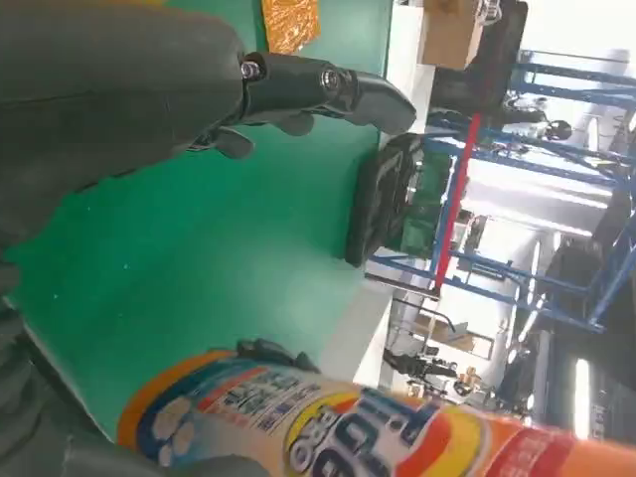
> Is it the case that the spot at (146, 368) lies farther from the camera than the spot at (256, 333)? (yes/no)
No
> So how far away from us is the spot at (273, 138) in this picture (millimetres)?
About 529 mm
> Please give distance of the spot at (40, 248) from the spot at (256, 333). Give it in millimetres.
About 402 mm
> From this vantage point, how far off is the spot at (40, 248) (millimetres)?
About 264 mm
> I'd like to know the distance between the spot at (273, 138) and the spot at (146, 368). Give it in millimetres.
About 298 mm
